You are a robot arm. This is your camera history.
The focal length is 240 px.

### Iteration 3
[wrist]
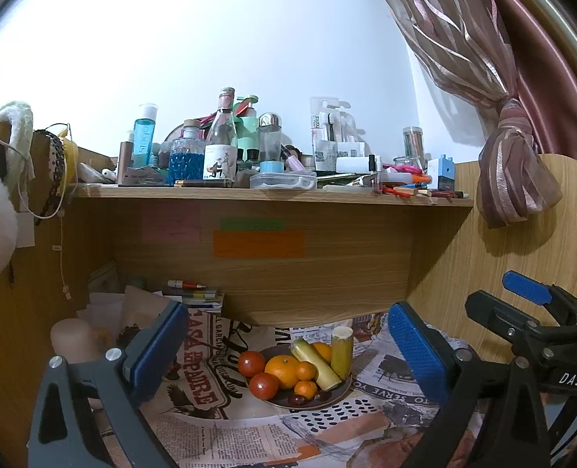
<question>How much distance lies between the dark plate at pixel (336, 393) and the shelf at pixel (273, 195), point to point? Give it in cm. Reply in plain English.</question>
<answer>Roughly 33.8 centimetres.</answer>
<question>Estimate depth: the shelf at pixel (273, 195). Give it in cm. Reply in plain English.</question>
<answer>Depth: 32.2 centimetres.</answer>
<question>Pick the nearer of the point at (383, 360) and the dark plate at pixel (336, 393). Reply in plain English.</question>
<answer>It looks like the dark plate at pixel (336, 393) is nearer.</answer>
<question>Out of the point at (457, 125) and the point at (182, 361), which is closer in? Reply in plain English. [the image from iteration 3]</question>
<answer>The point at (182, 361) is in front.</answer>

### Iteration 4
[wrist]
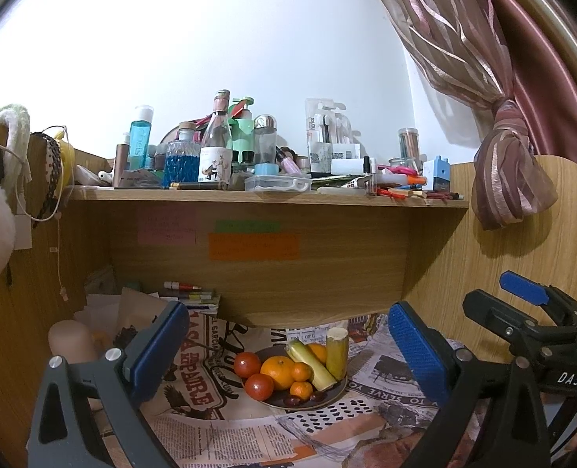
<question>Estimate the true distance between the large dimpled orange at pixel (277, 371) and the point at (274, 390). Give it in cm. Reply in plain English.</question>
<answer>I'd say 3.9 centimetres.</answer>
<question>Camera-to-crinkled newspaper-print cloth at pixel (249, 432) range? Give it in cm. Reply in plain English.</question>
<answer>Roughly 25.8 centimetres from the viewpoint.</answer>
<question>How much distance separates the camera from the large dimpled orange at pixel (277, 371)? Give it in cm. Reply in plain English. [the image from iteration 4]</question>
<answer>Approximately 35.5 centimetres.</answer>
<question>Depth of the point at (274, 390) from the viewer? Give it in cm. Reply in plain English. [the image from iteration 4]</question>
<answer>The camera is 34.8 centimetres from the point at (274, 390).</answer>
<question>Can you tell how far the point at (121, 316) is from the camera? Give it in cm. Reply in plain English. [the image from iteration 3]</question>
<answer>It's roughly 35.5 centimetres from the lens.</answer>
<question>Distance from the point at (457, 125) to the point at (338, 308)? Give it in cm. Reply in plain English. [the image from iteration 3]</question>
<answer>57.3 centimetres or so.</answer>
